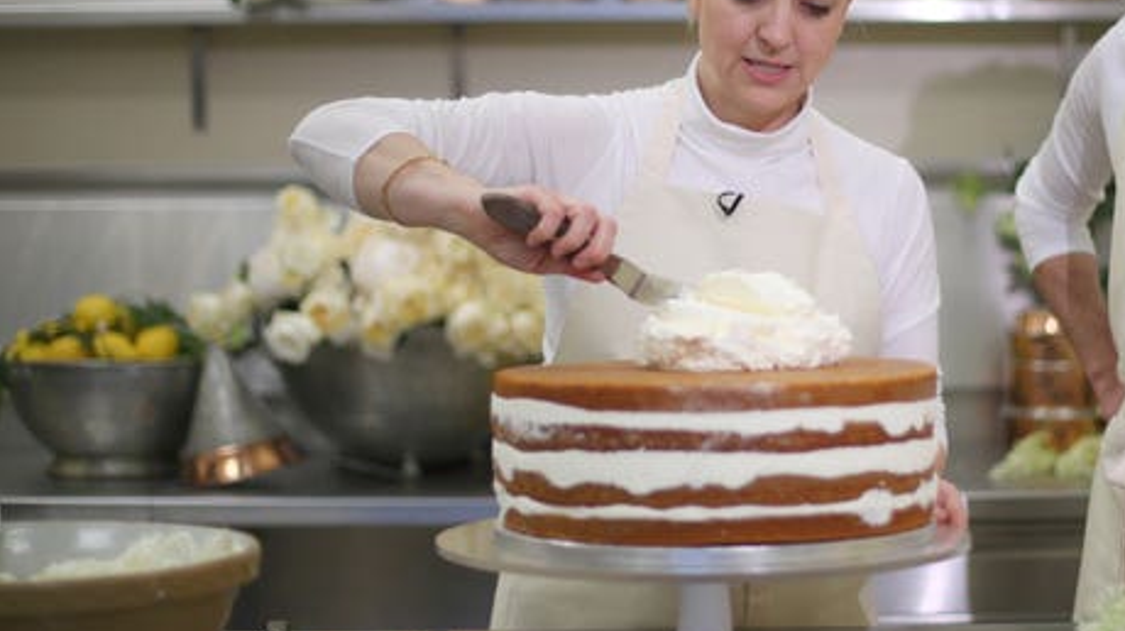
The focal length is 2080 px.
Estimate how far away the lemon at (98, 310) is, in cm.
349.4
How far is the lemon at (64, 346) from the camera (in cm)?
341.0
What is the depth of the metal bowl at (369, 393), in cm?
336.1
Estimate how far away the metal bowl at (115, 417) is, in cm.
341.2
